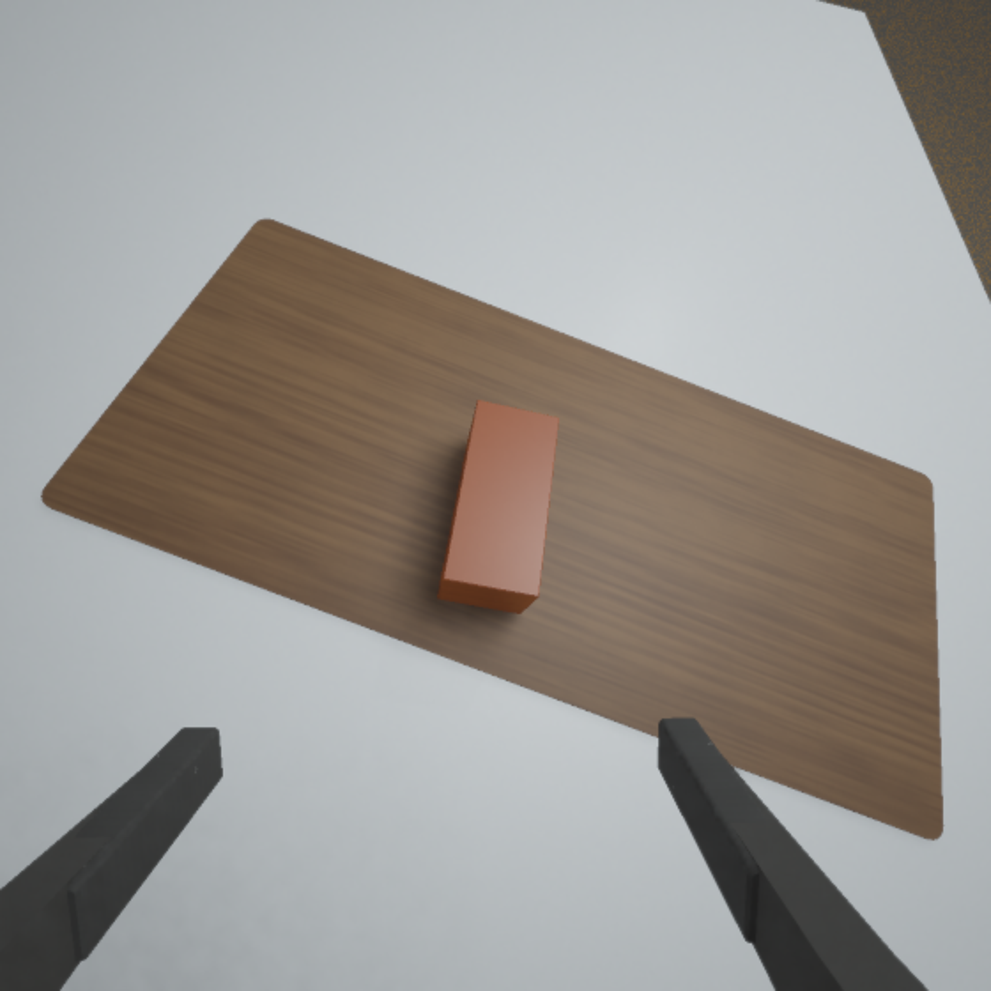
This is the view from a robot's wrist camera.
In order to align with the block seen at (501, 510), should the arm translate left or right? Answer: right
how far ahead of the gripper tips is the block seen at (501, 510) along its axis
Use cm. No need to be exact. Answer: 18 centimetres
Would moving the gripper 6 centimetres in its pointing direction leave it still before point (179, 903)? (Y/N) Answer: Y
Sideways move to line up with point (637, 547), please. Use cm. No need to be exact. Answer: 11 centimetres right
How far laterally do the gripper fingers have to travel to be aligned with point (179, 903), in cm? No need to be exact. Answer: 13 centimetres left
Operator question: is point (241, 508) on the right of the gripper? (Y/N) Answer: N
